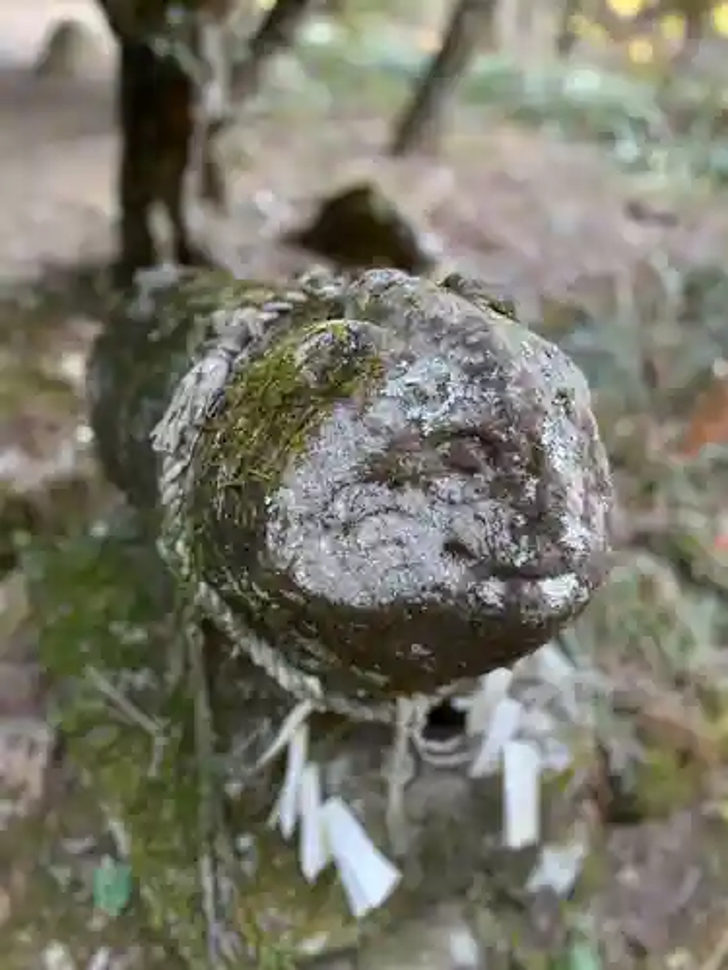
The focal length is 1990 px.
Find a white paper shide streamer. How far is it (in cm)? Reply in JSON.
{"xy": [329, 833], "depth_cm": 136.6}
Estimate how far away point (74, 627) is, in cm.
153.1
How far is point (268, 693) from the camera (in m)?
1.39
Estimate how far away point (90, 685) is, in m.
1.48
